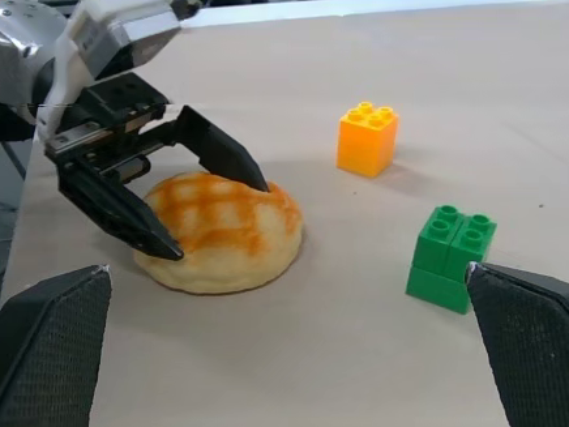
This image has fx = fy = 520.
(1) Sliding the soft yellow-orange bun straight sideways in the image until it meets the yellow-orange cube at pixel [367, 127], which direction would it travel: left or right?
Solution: right
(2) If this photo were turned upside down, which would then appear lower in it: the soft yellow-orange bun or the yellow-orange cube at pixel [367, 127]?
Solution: the yellow-orange cube
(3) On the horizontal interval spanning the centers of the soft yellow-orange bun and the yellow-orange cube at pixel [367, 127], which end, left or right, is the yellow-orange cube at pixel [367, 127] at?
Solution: right
